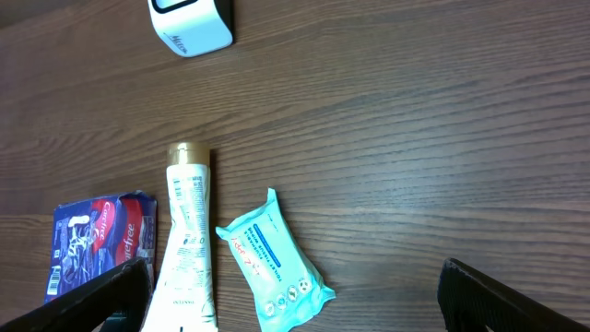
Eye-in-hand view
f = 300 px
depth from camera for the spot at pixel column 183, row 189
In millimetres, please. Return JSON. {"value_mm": 321}
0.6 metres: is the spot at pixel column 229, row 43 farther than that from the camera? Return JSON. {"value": false}
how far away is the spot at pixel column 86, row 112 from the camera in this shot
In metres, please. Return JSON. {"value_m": 0.466}
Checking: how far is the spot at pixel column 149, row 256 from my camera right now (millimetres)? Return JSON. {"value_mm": 353}
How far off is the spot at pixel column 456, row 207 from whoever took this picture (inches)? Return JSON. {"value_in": 10.7}
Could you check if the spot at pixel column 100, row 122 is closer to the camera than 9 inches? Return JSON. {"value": false}
